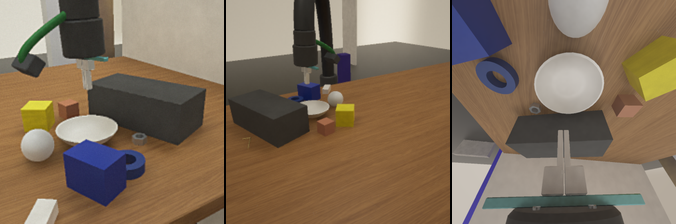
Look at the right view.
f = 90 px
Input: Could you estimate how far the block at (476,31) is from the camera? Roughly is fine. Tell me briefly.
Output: Roughly 3 in.
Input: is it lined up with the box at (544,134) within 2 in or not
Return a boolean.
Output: False
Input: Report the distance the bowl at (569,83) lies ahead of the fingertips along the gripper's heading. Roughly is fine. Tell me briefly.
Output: Looks like 4 in.
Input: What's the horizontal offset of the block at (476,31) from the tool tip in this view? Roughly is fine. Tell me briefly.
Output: It comes to 3 in to the left.
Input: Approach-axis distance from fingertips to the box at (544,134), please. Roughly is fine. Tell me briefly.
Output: 2 in from the fingertips.
